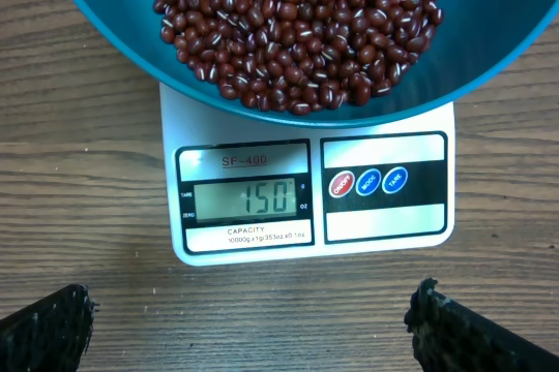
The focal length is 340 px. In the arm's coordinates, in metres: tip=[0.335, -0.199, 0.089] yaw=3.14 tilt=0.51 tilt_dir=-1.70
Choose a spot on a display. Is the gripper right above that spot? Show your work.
Display: at (262, 197)
Spot straight below the gripper: (242, 259)
Error right in the image ~ 0.009 m
Error up in the image ~ 0.032 m
Image right, in the arm's axes = (cos(yaw), sin(yaw)) = (cos(3.14), sin(3.14)) = (-1.000, 0.002)
Image up, in the arm's axes = (-sin(yaw), cos(yaw)) = (-0.002, -1.000)
Move = error right * image right + error up * image up = 0.009 * (-1.000, 0.002) + 0.032 * (-0.002, -1.000) = (-0.009, -0.032) m
Goal = tip + move = (0.335, -0.199) + (-0.009, -0.032) = (0.326, -0.231) m
Length of the move = sqrt((-0.009)**2 + (-0.032)**2) = 0.033 m
Lined up (within 0.02 m)? 0.033 >= 0.02, so no
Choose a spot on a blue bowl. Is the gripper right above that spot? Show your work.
Blue bowl: at (490, 29)
Spot straight below the gripper: (242, 259)
Error right in the image ~ 0.080 m
Error up in the image ~ 0.089 m
Image right, in the arm's axes = (cos(yaw), sin(yaw)) = (cos(3.14), sin(3.14)) = (-1.000, 0.002)
Image up, in the arm's axes = (-sin(yaw), cos(yaw)) = (-0.002, -1.000)
Move = error right * image right + error up * image up = 0.080 * (-1.000, 0.002) + 0.089 * (-0.002, -1.000) = (-0.080, -0.089) m
Goal = tip + move = (0.335, -0.199) + (-0.080, -0.089) = (0.255, -0.288) m
Length of the move = sqrt((-0.080)**2 + (-0.089)**2) = 0.120 m
Lined up (within 0.02 m)? 0.120 >= 0.02, so no
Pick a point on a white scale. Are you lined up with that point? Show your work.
White scale: at (286, 191)
Spot straight below the gripper: (242, 259)
Error right in the image ~ 0.022 m
Error up in the image ~ 0.036 m
Image right, in the arm's axes = (cos(yaw), sin(yaw)) = (cos(3.14), sin(3.14)) = (-1.000, 0.002)
Image up, in the arm's axes = (-sin(yaw), cos(yaw)) = (-0.002, -1.000)
Move = error right * image right + error up * image up = 0.022 * (-1.000, 0.002) + 0.036 * (-0.002, -1.000) = (-0.022, -0.036) m
Goal = tip + move = (0.335, -0.199) + (-0.022, -0.036) = (0.313, -0.235) m
Length of the move = sqrt((-0.022)**2 + (-0.036)**2) = 0.042 m
Lined up (within 0.02 m)? 0.042 >= 0.02, so no
